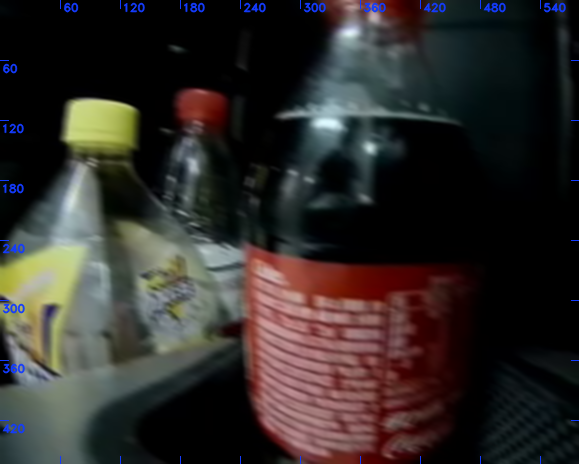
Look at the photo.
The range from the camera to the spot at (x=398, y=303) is 65 mm.
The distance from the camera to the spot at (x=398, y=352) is 68 mm.
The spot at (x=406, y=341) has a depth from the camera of 67 mm.
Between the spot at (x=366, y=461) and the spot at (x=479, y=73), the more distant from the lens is the spot at (x=479, y=73).
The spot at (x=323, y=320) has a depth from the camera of 72 mm.
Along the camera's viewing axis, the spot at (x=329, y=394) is 74 mm out.
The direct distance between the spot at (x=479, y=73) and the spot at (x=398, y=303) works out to 227 mm.
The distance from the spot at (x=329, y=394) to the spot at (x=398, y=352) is 21 mm.
